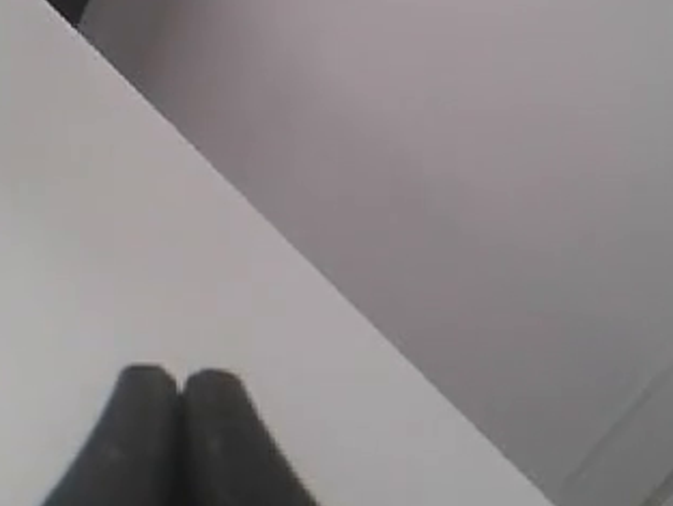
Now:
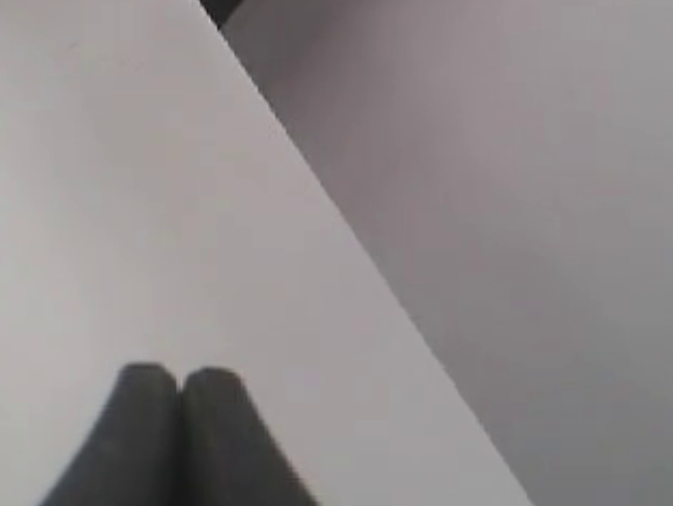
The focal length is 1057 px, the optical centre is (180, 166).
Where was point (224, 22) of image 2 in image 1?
[78, 19]
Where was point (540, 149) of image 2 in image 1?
[391, 68]
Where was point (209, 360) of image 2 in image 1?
[60, 274]
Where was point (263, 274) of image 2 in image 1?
[109, 196]
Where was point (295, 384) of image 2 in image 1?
[152, 284]
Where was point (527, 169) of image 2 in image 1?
[384, 90]
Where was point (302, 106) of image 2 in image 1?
[168, 83]
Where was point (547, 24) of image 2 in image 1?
out of view
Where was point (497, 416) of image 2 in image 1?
[407, 332]
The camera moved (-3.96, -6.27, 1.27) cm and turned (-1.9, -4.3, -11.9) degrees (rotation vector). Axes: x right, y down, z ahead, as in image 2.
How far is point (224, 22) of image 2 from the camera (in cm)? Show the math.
Same point in image 1: (78, 19)
Lens distortion: small
Corrected for the turn = (78, 19) rotated by (1.9, 4.3, 11.9) degrees = (193, -26)
Disparity in y = -26 - 22 = -48 px
Pixels from centre = -26 - 166 = -192 px
Depth = (focal length * move down - pixels from centre * move ahead) / disparity = (1057 * (-6.27) - (-192) * 1.27) / (-48) = (-6627.39 - (-243.84)) / (-48) = -6383.55 / (-48) = 133.0 cm
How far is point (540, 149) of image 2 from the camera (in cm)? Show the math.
Same point in image 1: (391, 68)
Lens distortion: small
Corrected for the turn = (391, 68) rotated by (1.9, 4.3, 11.9) degrees = (495, 86)
Disparity in y = 86 - 149 = -63 px
Pixels from centre = 86 - 166 = -80 px
Depth = (focal length * move down - pixels from centre * move ahead) / disparity = (1057 * (-6.27) - (-80) * 1.27) / (-63) = (-6627.39 - (-101.6)) / (-63) = -6525.79 / (-63) = 103.6 cm
